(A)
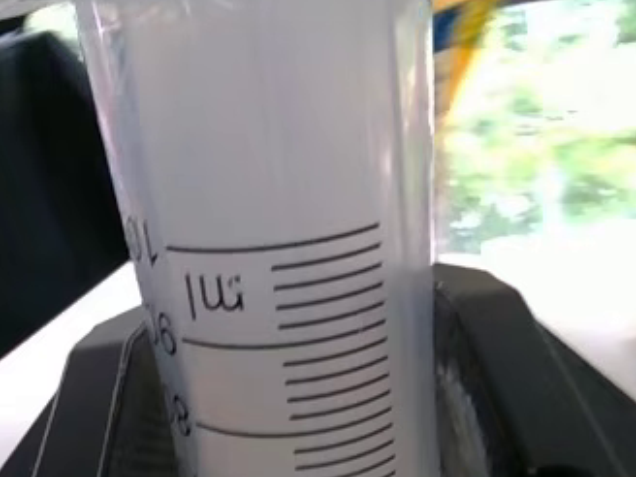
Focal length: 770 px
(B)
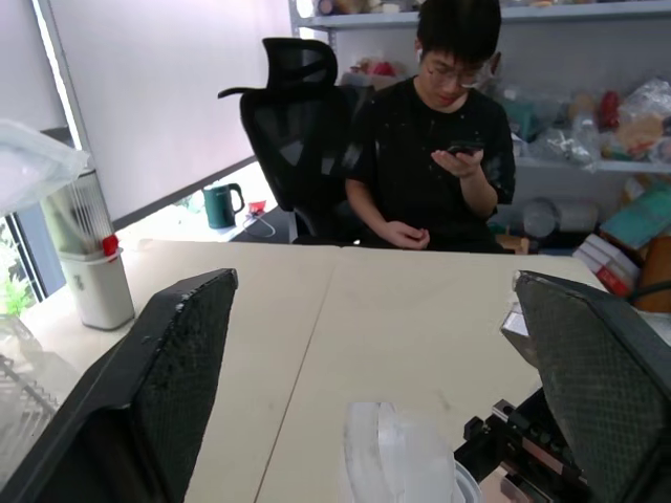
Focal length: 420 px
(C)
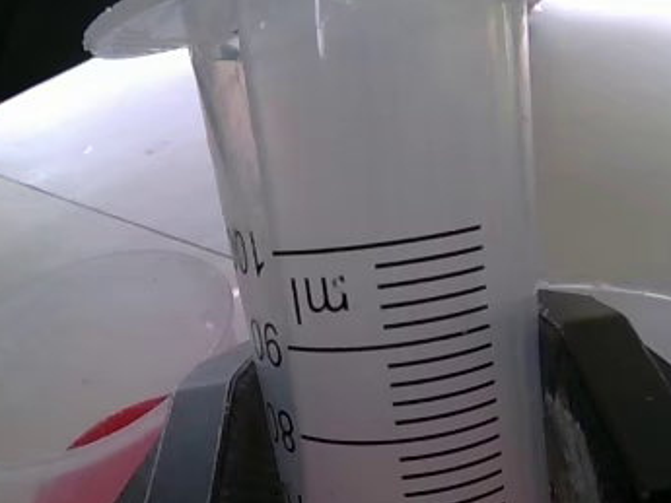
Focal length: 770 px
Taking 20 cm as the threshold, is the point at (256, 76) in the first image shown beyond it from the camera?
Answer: No
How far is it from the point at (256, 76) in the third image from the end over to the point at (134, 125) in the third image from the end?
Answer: Approximately 1.4 cm
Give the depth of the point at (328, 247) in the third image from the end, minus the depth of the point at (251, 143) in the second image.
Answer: -101.8 cm
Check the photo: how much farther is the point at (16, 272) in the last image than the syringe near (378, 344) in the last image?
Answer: Approximately 30.0 cm
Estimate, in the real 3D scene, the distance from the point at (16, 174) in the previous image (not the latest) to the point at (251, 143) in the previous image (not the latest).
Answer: Approximately 89.8 cm
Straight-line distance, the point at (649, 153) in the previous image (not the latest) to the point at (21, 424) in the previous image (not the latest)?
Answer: Approximately 171.0 cm
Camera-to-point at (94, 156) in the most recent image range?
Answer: Approximately 49.4 cm
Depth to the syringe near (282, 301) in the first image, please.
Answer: Approximately 7.7 cm
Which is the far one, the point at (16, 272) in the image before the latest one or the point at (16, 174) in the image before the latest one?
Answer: The point at (16, 272) in the image before the latest one
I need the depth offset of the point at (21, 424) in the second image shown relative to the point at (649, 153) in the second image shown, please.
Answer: Approximately -108.2 cm
